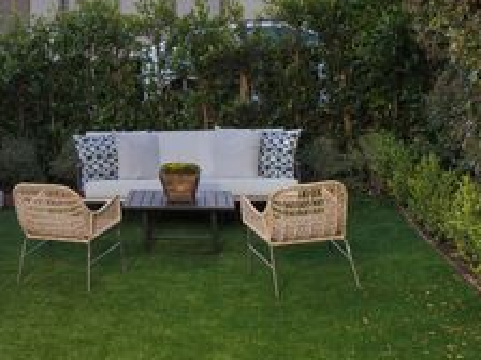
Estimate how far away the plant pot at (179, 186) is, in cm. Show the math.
Opposite edges: (159, 179), (199, 179)
True size: about 35.1 cm
Size in the image = 199 - 159 = 40 px
Focal length: about 820 px
Distance = focal length * true size / size in the image = 820 * 35.1 / 40 = 719.5 cm
